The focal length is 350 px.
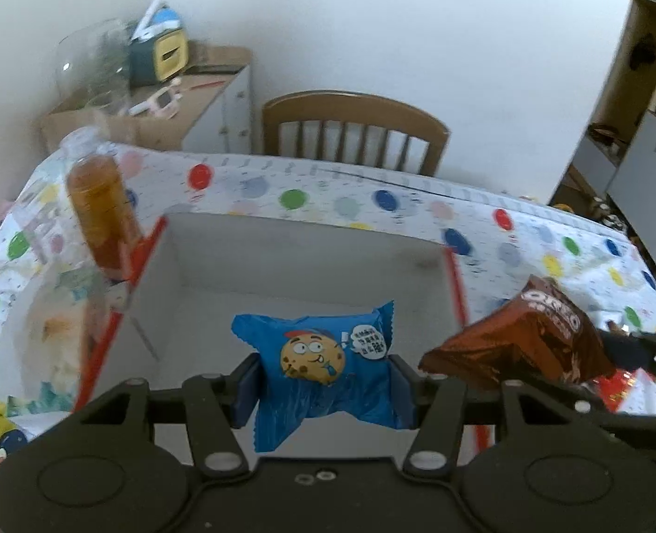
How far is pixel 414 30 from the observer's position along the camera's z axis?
0.878 metres

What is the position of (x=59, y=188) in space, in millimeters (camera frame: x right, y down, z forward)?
(-295, -90, 292)

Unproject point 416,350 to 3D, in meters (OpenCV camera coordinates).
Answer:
(0.093, 0.089, 0.352)

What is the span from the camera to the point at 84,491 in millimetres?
42

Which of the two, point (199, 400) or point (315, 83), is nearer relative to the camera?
point (199, 400)

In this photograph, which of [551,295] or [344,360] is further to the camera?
[551,295]

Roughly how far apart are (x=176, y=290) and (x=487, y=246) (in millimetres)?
429

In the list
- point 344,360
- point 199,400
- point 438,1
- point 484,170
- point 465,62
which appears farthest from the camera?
point 484,170

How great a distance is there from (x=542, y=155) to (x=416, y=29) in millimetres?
704

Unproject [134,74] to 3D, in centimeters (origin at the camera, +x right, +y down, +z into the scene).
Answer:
(-47.8, -48.2, 67.3)

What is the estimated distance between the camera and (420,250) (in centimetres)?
32.0

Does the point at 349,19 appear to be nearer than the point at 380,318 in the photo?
No

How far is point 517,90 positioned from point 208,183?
1086 mm

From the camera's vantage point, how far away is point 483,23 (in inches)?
32.30

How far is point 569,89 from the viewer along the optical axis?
36.27 inches

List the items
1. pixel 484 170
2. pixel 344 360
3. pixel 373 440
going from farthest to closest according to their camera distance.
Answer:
pixel 484 170 → pixel 373 440 → pixel 344 360

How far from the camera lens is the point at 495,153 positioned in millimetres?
1173

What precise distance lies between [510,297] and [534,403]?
393mm

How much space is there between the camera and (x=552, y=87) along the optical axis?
935mm

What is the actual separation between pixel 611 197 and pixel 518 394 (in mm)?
2895

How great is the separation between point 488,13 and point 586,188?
2.157m

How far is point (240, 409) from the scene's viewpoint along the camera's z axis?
0.323 feet

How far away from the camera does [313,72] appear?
1.009m
